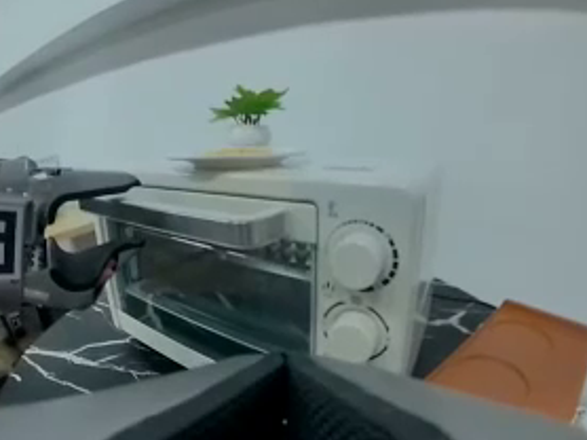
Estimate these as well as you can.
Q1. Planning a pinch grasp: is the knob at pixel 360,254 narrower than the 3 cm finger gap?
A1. no

